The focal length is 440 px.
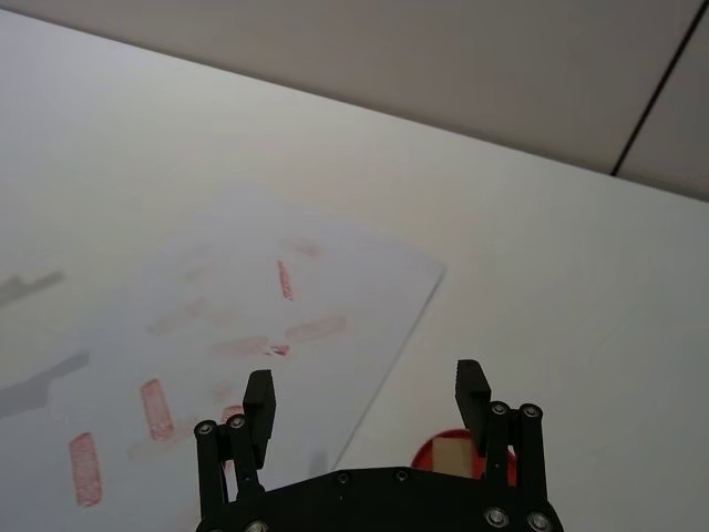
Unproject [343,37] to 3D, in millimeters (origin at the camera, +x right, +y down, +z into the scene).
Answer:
(-9, -212, 402)

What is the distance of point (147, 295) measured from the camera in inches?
12.69

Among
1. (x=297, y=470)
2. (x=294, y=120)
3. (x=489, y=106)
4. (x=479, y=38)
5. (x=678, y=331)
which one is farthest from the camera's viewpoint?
(x=294, y=120)

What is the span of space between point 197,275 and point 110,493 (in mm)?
150

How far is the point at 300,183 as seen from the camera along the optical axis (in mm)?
379

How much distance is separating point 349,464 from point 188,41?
19.36 inches

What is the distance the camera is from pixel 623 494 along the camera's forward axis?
23.0 cm

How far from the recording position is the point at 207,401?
0.27m

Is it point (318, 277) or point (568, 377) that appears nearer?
point (568, 377)

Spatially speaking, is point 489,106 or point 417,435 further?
point 489,106

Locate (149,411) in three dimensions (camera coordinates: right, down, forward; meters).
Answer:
(-0.128, 0.091, 0.271)

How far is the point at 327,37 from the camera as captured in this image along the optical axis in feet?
1.35

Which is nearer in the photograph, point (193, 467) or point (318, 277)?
point (193, 467)

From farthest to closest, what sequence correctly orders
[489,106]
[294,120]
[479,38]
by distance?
[294,120] → [489,106] → [479,38]

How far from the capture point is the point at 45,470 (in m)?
0.25

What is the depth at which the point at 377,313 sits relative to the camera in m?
0.30

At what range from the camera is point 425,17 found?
0.35 metres

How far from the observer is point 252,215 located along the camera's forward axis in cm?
36.1

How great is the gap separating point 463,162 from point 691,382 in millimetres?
227

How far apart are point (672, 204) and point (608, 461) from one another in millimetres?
212

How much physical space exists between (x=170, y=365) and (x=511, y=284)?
0.24 m

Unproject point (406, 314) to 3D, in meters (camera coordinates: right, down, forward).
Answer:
(0.035, 0.033, 0.299)

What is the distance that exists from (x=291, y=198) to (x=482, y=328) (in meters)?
0.19
